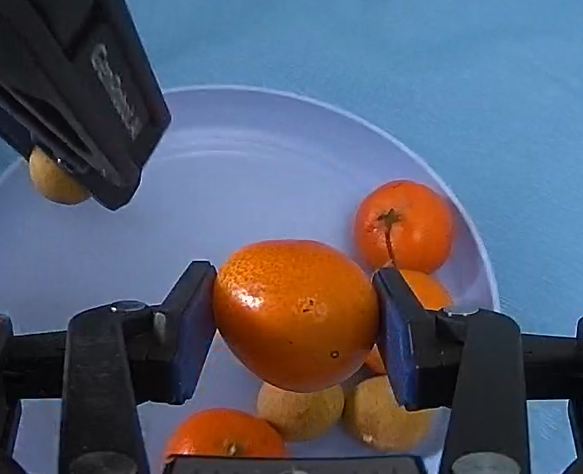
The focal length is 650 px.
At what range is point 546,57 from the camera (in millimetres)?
330

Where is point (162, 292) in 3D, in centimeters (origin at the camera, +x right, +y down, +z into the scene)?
(-4.7, 2.1, 23.6)

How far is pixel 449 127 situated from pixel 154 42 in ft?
0.507

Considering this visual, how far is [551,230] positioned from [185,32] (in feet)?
0.674

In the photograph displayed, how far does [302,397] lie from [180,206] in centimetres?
9.7

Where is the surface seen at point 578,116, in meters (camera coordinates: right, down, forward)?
(0.147, -0.058, 0.306)

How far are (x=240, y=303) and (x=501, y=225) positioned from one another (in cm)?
17.9

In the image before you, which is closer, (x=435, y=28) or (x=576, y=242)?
(x=576, y=242)

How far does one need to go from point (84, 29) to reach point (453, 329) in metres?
0.077

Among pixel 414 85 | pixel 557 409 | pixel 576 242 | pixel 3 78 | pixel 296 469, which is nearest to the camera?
pixel 296 469

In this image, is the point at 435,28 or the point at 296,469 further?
the point at 435,28

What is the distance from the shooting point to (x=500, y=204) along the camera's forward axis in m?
0.275

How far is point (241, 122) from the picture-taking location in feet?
0.892

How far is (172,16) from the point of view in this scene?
12.97 inches

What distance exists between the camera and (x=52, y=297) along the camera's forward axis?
228mm

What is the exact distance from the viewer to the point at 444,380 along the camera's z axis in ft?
0.308

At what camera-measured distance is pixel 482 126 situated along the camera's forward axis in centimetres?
30.0

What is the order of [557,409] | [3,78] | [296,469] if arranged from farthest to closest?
[557,409], [3,78], [296,469]

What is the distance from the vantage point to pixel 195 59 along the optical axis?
0.313 meters

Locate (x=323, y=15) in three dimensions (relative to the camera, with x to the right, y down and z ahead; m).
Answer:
(0.018, -0.121, 0.341)

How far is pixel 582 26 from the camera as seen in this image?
0.347 meters

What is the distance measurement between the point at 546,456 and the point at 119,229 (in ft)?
0.585

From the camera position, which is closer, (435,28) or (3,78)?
(3,78)
